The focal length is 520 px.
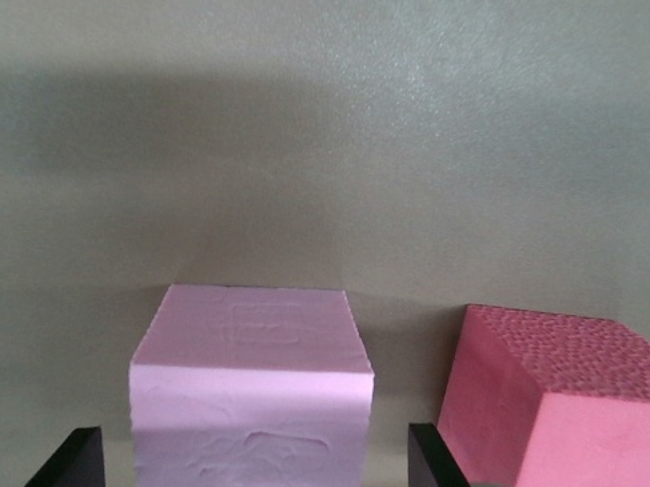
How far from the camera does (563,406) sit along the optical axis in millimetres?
141

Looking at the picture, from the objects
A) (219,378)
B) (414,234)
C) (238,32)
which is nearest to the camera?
(219,378)

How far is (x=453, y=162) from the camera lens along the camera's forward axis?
0.583 feet

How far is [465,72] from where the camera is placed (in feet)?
0.56

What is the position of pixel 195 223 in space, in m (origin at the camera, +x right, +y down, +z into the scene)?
(-0.045, -0.007, 0.175)

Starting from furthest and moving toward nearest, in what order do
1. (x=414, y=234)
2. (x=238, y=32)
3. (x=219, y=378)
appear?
(x=414, y=234) > (x=238, y=32) > (x=219, y=378)

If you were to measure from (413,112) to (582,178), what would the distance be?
0.06 m

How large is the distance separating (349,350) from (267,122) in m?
0.08

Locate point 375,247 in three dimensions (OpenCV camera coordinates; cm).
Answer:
(1.8, 0.1, 18.3)

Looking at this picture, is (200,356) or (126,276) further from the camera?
(126,276)

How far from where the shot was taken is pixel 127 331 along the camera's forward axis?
18.4 centimetres

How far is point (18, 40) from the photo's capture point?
6.06 inches

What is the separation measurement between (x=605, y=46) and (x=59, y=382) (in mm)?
223

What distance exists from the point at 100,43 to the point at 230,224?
0.07 meters

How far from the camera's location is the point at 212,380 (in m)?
0.13

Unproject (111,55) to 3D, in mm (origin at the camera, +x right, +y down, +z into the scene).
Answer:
(-67, -59, 158)

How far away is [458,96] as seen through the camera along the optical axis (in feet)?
0.56

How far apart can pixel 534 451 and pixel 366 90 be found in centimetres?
11.7

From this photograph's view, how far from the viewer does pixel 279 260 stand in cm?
18.2

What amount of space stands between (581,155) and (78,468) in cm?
18.3

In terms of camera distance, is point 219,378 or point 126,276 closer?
point 219,378

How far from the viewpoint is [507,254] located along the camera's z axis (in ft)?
0.62

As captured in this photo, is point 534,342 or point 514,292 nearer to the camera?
point 534,342
